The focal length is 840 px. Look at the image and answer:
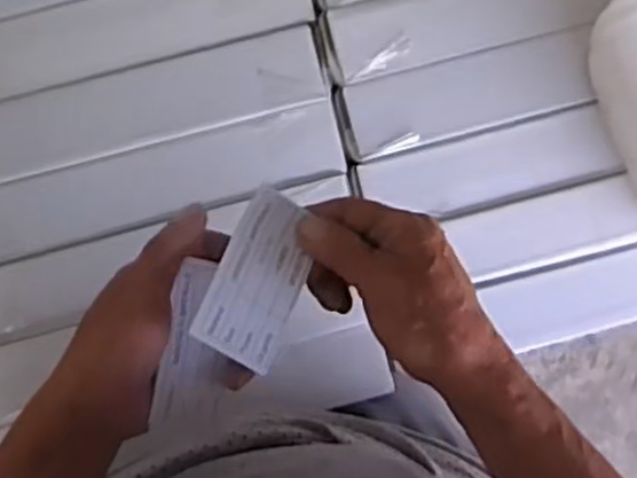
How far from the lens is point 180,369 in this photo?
46.1 centimetres

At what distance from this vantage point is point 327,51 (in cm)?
65.5

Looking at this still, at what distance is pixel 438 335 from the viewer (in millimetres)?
437

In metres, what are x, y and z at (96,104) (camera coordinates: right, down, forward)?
(-0.172, -0.103, 0.631)

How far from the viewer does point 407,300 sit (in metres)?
0.440

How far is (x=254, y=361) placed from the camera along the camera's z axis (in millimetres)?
435

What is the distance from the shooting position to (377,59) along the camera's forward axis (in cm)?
65.9

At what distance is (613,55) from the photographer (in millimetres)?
626

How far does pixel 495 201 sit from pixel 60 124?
34.8 centimetres

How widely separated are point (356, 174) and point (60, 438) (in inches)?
12.87

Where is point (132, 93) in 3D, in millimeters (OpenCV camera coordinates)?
(-145, -112, 635)

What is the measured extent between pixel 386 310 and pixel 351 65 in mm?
272

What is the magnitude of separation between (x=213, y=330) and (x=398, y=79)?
1.028 feet

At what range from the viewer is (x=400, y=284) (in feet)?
1.447

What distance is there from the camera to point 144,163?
638mm

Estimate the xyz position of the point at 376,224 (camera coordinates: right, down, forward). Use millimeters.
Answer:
(30, -8, 466)
